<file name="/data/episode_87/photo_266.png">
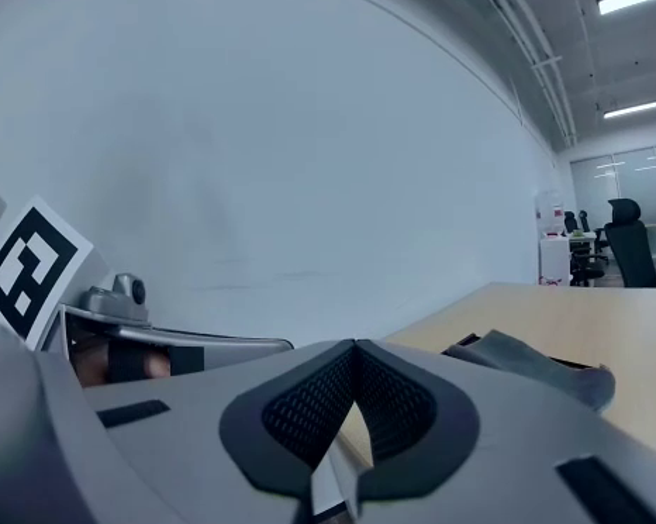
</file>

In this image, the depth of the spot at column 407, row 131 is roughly 62.0 cm.
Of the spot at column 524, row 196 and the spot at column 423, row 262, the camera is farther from the spot at column 524, row 196.
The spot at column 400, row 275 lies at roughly 62.5 cm from the camera.
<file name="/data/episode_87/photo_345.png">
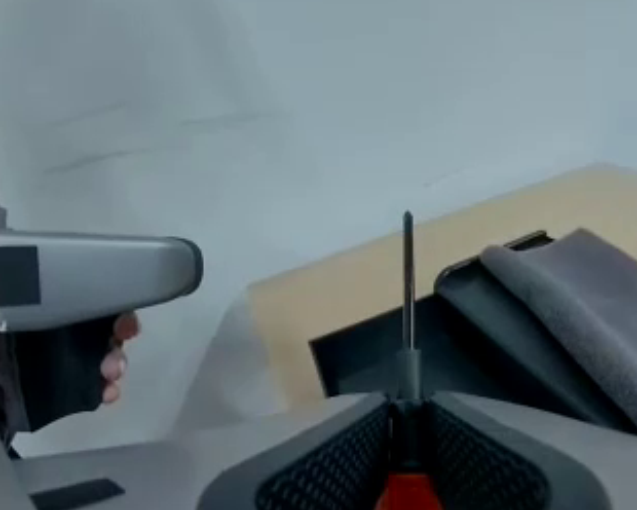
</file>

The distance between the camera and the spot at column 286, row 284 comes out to 45.7 cm.
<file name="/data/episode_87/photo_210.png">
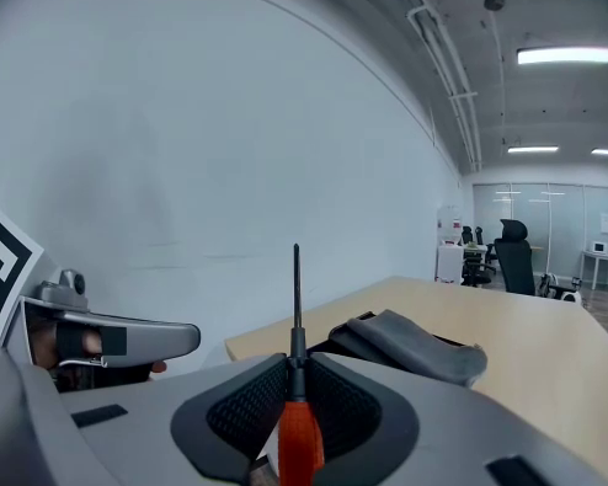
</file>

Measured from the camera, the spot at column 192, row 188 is 41.0 cm away.
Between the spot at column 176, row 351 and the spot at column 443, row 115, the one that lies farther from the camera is the spot at column 443, row 115.
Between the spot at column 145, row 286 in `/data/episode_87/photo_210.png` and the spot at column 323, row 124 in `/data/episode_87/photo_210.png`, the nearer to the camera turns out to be the spot at column 145, row 286 in `/data/episode_87/photo_210.png`.
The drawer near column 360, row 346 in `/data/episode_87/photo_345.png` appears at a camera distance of 24.1 cm.
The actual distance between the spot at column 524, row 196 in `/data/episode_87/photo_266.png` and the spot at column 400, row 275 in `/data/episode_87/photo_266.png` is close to 150.2 cm.
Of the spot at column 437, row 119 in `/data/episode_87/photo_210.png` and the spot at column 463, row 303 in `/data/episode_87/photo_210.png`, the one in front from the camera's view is the spot at column 463, row 303 in `/data/episode_87/photo_210.png`.
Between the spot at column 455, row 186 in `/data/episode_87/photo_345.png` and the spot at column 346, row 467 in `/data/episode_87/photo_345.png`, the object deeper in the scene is the spot at column 455, row 186 in `/data/episode_87/photo_345.png`.
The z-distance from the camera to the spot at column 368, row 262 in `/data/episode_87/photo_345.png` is 45.8 cm.
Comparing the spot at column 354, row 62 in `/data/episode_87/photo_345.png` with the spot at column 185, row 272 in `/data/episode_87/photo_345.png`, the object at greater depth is the spot at column 354, row 62 in `/data/episode_87/photo_345.png`.
